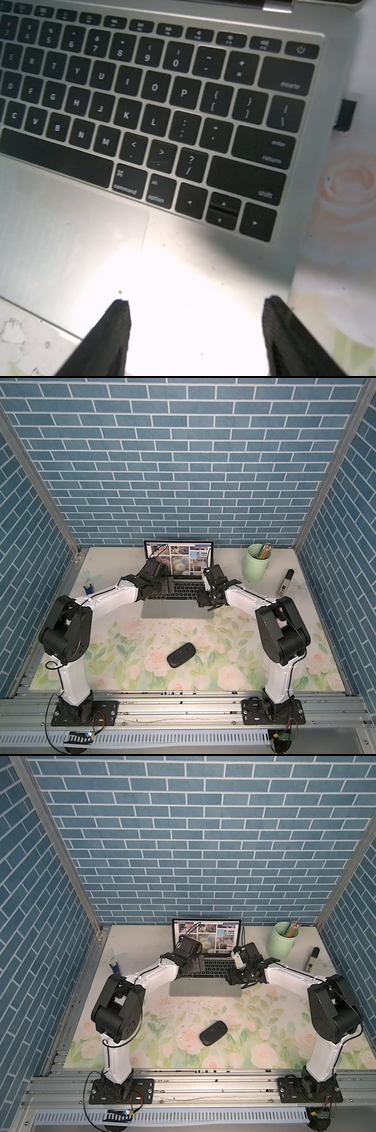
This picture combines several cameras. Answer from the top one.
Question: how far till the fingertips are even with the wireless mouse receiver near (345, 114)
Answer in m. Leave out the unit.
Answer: 0.062

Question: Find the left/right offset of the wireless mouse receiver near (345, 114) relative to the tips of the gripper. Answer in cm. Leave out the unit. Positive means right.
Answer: 8.0

